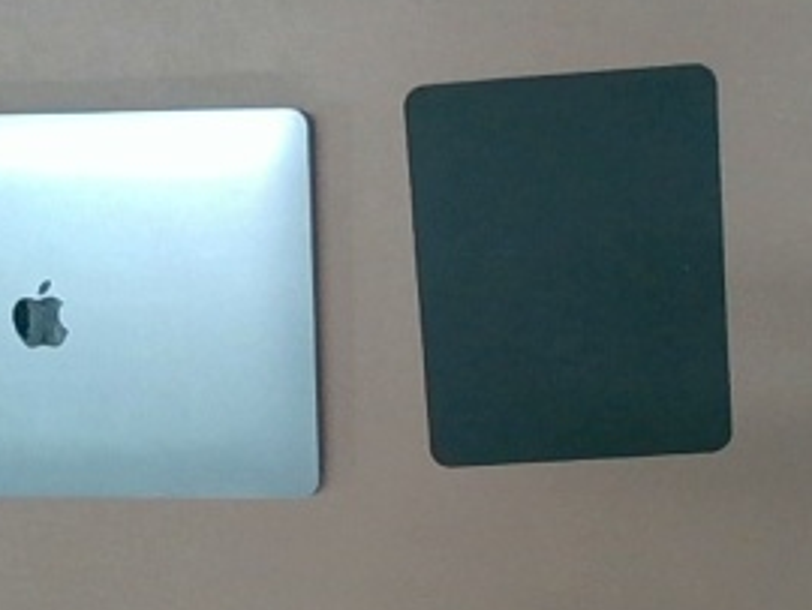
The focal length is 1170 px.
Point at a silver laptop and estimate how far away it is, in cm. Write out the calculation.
Pixel: (28, 301)
Edge pixels: (33, 114), (42, 493)
Size in pixels = √((42 - 33)² + (493 - 114)²) = 379 px
True size ≈ 21.0 cm
Distance = focal length · true size / size in pixels = 1170 · 21.0 / 379 = 64.8 cm
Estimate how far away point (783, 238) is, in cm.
62.1
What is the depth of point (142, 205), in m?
0.628
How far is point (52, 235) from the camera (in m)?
0.633
